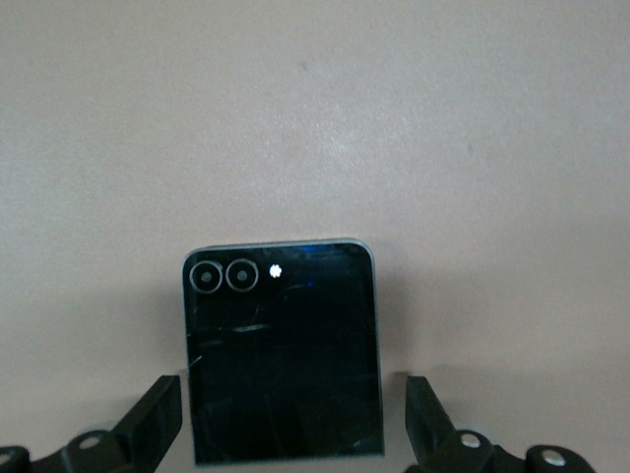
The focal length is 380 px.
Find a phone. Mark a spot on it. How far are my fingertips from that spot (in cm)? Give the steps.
Where the fingertips would meet: pixel (294, 385), depth ≈ 16.4 cm
Phone: pixel (283, 339), depth ≈ 13.9 cm
Forward = object depth − fingertip depth = 13.9 − 16.4 = -2.5 cm
Right of the fingertips ≈ -0.2 cm
Down from the fingertips ≈ -2.6 cm
Total distance = √(forward² + right² + down²) = √((-2.5)² + (-0.2)² + (-2.6)²) = 3.6 cm
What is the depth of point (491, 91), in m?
0.15
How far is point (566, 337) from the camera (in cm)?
15.2
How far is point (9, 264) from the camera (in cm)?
15.2
